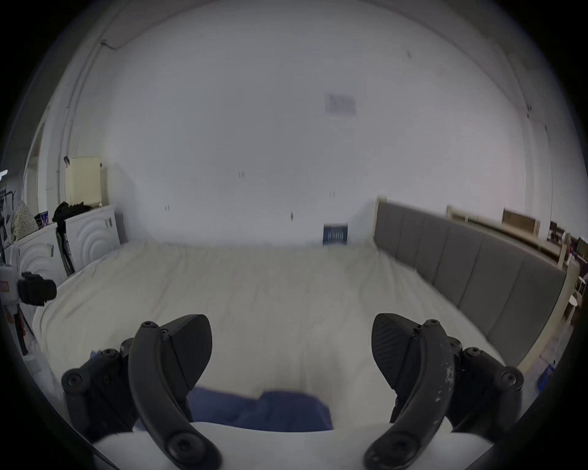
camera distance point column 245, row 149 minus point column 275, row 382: 0.747 metres.
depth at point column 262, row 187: 1.118 metres.
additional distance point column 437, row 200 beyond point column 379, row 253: 0.238 metres.
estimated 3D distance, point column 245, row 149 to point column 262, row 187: 0.287 metres.
